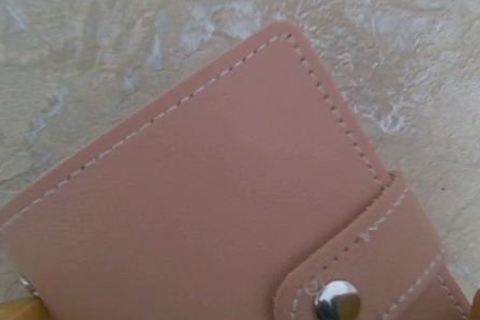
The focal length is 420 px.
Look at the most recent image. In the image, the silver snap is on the right.
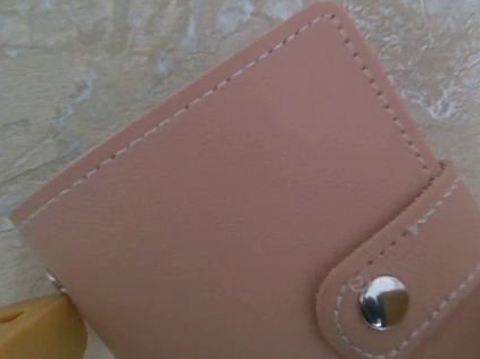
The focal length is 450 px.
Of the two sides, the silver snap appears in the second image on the right.
